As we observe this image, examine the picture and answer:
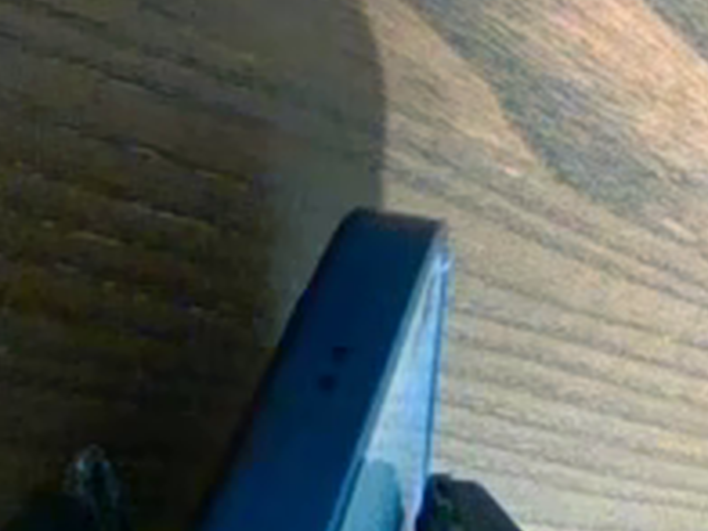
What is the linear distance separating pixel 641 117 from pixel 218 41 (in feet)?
0.19

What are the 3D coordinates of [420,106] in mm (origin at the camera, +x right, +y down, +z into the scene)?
(6, -14, 104)

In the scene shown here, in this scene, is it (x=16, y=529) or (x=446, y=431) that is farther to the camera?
(x=446, y=431)

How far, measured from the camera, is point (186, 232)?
9.2 cm

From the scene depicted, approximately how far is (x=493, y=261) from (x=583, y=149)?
15 millimetres

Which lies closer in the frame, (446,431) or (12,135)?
(12,135)

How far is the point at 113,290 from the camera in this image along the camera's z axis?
90 mm

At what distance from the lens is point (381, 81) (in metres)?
0.10

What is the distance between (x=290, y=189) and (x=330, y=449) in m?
0.03

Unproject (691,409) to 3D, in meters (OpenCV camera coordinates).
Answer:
(0.044, 0.019, 0.163)

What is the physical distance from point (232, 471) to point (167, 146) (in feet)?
0.09

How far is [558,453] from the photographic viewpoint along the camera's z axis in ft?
0.47

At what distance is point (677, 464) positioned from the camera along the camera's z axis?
167mm

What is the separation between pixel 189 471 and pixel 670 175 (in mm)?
65

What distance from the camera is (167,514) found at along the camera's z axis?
0.10 metres

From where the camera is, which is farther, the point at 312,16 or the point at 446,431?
the point at 446,431

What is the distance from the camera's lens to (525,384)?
134 millimetres

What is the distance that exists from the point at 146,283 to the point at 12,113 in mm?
20

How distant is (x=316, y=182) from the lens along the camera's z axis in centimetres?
9.9

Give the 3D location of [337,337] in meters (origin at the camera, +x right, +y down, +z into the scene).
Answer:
(-0.001, 0.005, 0.082)

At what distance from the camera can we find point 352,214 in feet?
0.32
